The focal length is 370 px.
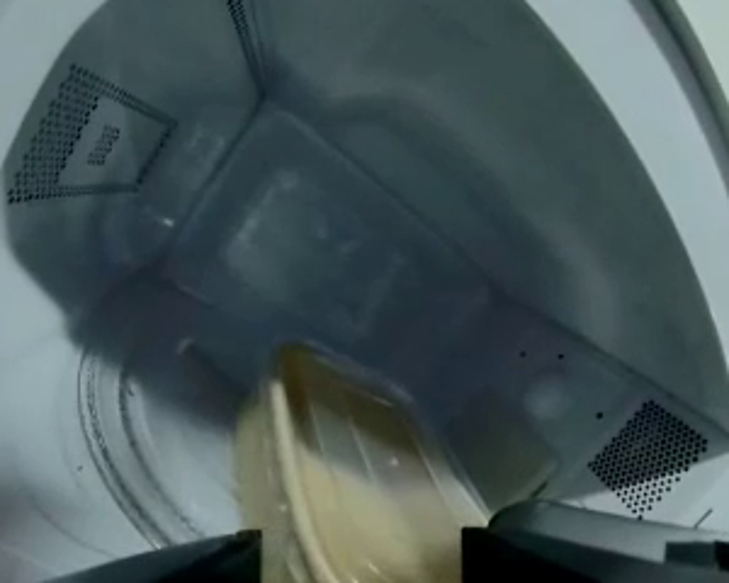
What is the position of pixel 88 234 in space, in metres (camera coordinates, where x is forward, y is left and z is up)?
(0.175, 0.150, 0.036)

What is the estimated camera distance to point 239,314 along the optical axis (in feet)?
1.039

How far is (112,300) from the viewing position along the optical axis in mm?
197

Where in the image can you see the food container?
[346, 513]

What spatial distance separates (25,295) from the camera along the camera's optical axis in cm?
12.3

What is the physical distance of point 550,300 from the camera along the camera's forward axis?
0.822 ft

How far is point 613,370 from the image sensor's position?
0.213m

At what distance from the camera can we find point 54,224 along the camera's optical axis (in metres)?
0.141

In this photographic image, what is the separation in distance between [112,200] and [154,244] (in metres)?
0.070

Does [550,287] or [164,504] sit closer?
[164,504]

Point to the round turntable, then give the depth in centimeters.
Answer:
(125, 440), 12.4 centimeters

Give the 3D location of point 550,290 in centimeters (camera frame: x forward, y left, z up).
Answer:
(23.7, -12.6, 0.3)

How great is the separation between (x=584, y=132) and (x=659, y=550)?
114 mm

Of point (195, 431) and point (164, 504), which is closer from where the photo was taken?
point (164, 504)

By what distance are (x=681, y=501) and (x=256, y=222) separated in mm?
351

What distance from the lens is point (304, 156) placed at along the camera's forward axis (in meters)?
0.306

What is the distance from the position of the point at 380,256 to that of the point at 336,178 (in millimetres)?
79

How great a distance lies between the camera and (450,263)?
34.6 cm

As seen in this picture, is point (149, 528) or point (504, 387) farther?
point (504, 387)
